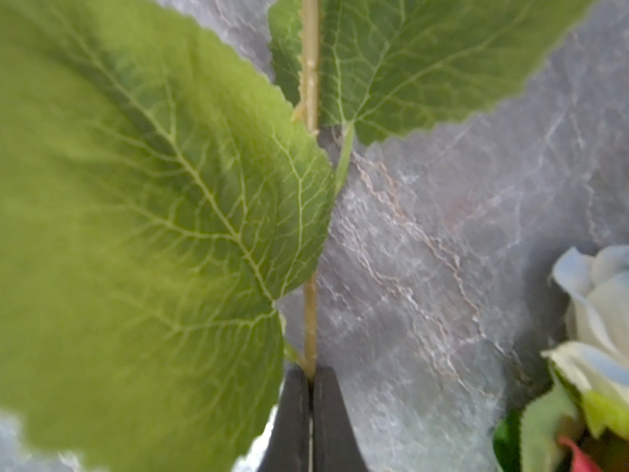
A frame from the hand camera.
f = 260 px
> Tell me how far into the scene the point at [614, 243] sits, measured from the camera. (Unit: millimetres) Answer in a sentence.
The camera sees the point at [614, 243] at a depth of 99 mm.
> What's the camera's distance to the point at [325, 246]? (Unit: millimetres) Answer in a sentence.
The point at [325, 246] appears at a camera distance of 90 mm.
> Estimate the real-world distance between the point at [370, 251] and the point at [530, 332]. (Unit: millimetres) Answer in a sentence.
As the crow flies, the point at [370, 251] to the point at [530, 332] is 69 mm.
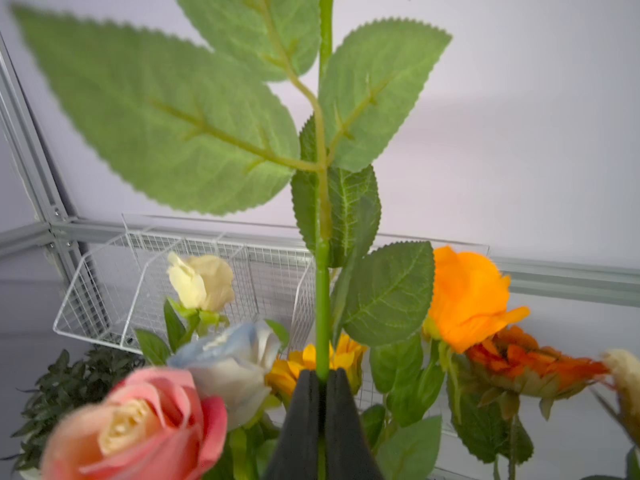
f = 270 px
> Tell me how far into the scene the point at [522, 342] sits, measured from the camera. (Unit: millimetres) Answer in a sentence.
The camera sees the point at [522, 342] at a depth of 192 mm.
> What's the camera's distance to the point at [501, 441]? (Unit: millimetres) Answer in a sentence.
The point at [501, 441] appears at a camera distance of 200 mm.
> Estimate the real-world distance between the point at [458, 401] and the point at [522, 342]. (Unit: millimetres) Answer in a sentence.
As the crow flies, the point at [458, 401] to the point at [522, 342] is 59 mm.
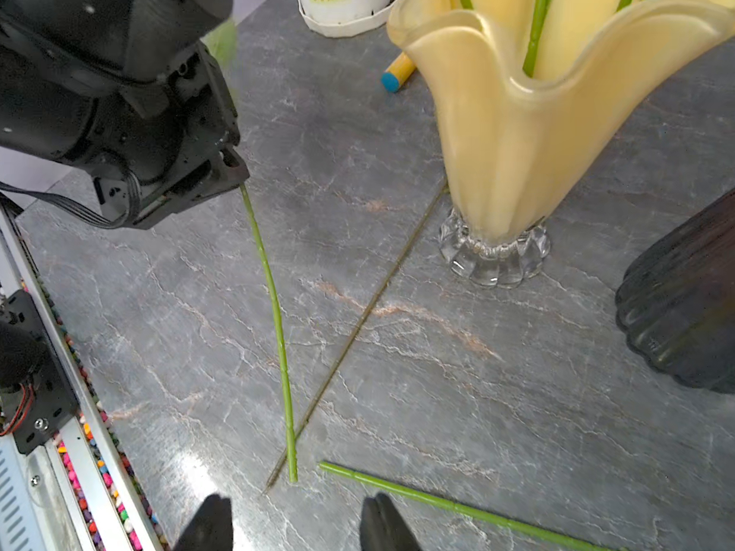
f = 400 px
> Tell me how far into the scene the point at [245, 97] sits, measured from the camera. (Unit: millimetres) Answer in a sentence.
The camera sees the point at [245, 97] at a depth of 544 mm.
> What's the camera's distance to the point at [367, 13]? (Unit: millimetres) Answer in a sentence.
The point at [367, 13] appears at a camera distance of 550 mm.
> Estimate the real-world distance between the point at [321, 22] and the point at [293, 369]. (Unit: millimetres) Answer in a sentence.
As the crow flies, the point at [321, 22] to the point at [293, 369] is 456 mm.
